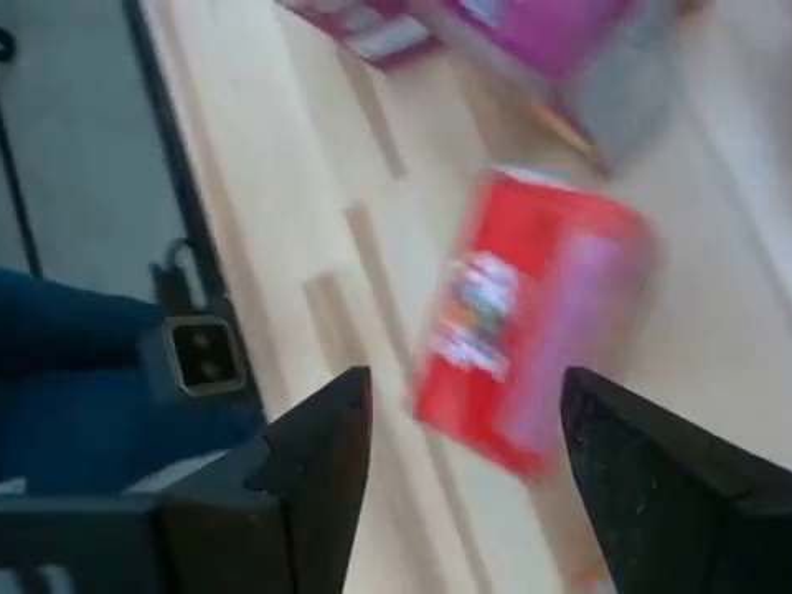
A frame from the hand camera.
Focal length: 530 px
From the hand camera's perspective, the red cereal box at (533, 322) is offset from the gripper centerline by 0.5 cm up.
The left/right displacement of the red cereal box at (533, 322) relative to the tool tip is 1.7 cm to the right.
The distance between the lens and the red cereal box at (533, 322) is 12.8 cm.
